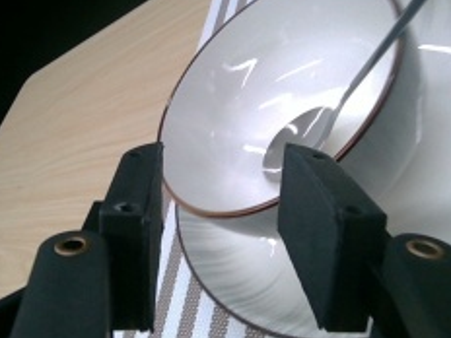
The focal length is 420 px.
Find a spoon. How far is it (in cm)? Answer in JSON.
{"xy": [321, 113], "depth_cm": 19.2}
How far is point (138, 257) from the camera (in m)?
0.075
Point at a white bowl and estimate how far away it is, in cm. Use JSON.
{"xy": [277, 65], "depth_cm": 21.0}
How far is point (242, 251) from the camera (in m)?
0.213
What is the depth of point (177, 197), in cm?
17.1
